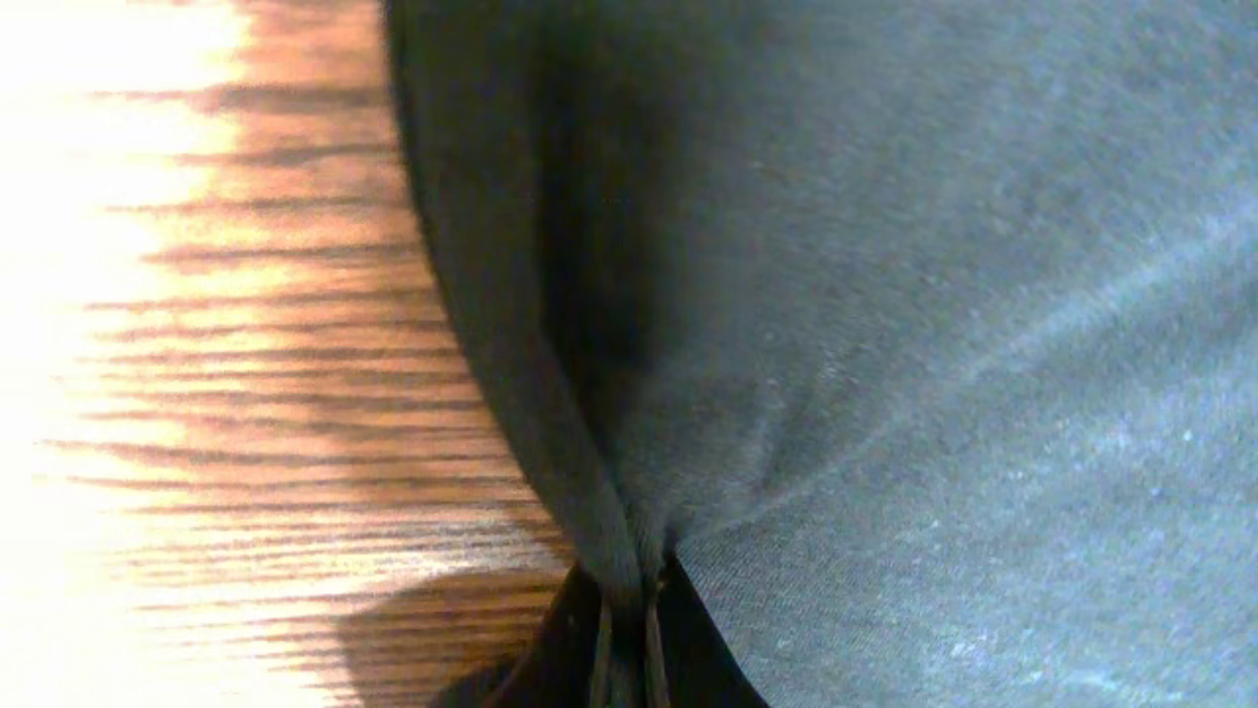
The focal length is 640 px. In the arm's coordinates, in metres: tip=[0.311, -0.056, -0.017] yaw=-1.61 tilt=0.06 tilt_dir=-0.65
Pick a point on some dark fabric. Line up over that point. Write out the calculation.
Dark fabric: at (846, 233)
Spot straight below the gripper: (625, 581)
Error right in the image ≈ 0.025 m
Error up in the image ≈ 0.054 m
Image right, in the arm's axes = (cos(yaw), sin(yaw)) = (cos(-1.61), sin(-1.61)) = (-0.039, -0.999)
Image up, in the arm's axes = (-sin(yaw), cos(yaw)) = (0.999, -0.039)
Move = error right × image right + error up × image up = 0.025 × (-0.039, -0.999) + 0.054 × (0.999, -0.039) = (0.053, -0.027) m
New position = tip + move = (0.311, -0.056) + (0.053, -0.027) = (0.364, -0.083) m
Length of the move = √(0.053² + (-0.027)²) = 0.059 m
Lined up to begin with (within 0.02 m)? 0.059 ≥ 0.02, so no
